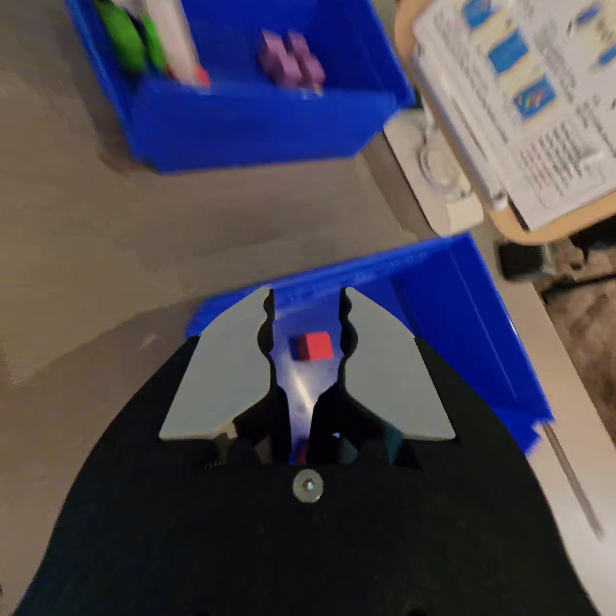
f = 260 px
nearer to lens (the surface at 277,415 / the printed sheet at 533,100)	surface at 277,415
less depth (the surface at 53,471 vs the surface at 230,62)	surface at 53,471
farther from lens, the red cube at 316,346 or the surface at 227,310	red cube at 316,346
